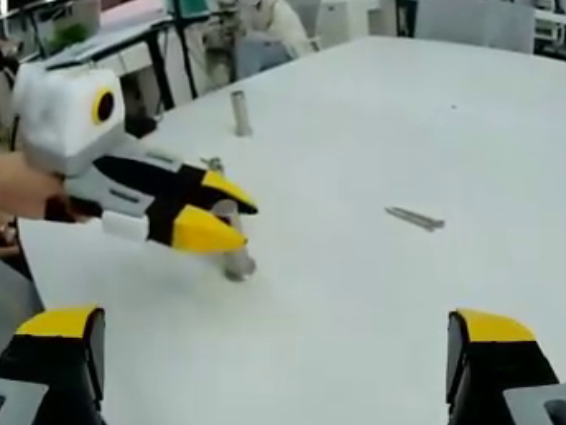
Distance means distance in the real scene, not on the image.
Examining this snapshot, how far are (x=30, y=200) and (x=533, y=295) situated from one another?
394 millimetres

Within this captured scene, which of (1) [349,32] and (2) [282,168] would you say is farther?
(1) [349,32]

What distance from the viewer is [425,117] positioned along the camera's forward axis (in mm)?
478

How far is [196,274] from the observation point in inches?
11.15

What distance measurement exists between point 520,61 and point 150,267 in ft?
3.217

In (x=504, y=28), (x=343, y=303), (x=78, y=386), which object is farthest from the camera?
(x=504, y=28)

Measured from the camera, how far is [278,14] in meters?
2.059

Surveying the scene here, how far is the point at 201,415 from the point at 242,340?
62mm

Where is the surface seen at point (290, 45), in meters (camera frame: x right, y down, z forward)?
(0.060, -1.120, 2.154)

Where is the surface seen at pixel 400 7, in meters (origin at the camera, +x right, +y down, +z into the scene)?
(1.403, -2.297, 3.333)

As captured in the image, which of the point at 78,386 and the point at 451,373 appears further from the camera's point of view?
the point at 451,373

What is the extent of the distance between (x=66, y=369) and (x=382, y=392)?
6.56 inches

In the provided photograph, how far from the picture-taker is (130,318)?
247mm

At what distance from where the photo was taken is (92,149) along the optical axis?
0.219 m

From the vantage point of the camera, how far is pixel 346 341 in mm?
217

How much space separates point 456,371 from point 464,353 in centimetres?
1.0

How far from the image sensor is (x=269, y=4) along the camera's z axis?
2.030m

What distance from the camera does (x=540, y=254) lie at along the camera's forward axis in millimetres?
237

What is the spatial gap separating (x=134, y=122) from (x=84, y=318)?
49.2 cm

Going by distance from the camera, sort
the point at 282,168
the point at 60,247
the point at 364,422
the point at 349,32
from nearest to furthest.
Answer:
the point at 364,422
the point at 60,247
the point at 282,168
the point at 349,32

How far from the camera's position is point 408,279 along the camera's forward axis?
0.823 feet

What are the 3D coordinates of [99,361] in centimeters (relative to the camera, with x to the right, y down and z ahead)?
(-7.5, 6.6, 12.3)

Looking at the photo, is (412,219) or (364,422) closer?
(364,422)
